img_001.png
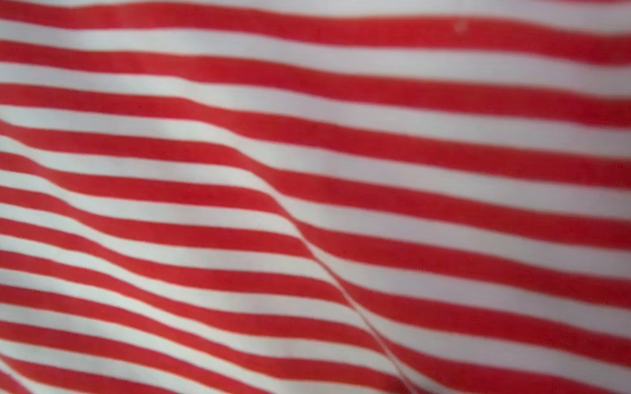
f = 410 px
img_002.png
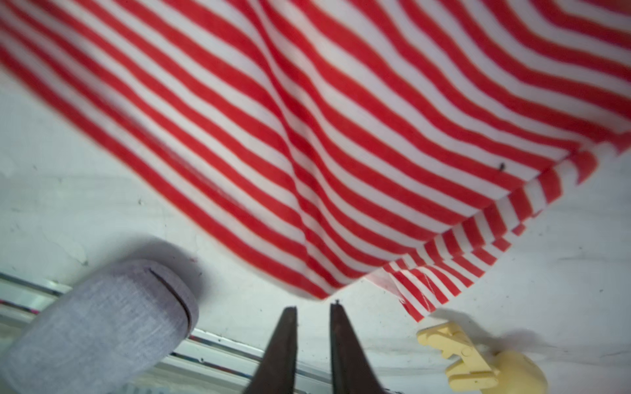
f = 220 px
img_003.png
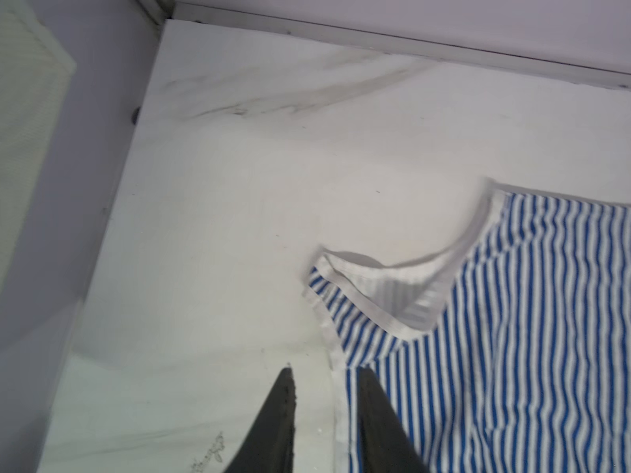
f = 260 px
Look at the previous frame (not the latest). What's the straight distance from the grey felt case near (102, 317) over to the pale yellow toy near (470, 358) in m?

0.24 m.

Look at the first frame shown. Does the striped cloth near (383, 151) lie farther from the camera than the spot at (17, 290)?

No.

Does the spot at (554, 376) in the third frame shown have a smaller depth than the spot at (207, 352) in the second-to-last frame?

No.

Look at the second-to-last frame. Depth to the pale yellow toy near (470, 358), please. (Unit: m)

0.16 m.

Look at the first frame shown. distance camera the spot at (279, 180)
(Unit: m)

0.09 m.

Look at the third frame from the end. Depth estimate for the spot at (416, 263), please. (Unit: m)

0.08 m.

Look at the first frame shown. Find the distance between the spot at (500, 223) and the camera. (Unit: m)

0.07 m.

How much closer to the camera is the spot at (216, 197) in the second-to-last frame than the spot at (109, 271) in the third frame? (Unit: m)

0.18 m.

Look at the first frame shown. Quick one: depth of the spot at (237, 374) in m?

0.11 m.

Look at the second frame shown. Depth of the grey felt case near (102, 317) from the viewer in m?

0.13 m.

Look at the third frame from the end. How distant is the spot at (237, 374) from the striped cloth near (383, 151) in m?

0.07 m.

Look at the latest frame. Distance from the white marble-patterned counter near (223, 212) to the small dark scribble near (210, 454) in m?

0.22 m.

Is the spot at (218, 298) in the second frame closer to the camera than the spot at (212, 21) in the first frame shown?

No.

